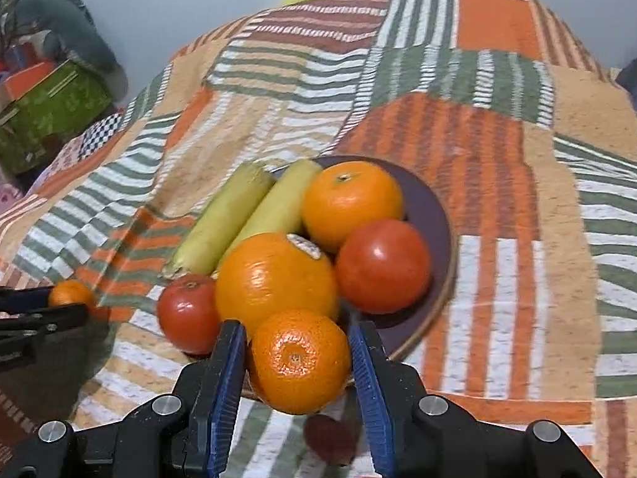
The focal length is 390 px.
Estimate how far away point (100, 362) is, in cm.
24.2
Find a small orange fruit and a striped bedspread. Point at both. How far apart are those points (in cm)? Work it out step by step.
Small orange fruit: at (301, 357), depth ≈ 10.8 cm
Striped bedspread: at (591, 312), depth ≈ 15.8 cm
Difference in the image plane ≈ 15.7 cm
Depth difference = 15.8 - 10.8 = 5.0 cm
Total distance = √(difference in the image plane² + depth difference²) = √(15.7² + 5.0²) = 16.5 cm
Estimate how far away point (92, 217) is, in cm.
38.1
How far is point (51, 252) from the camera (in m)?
0.347
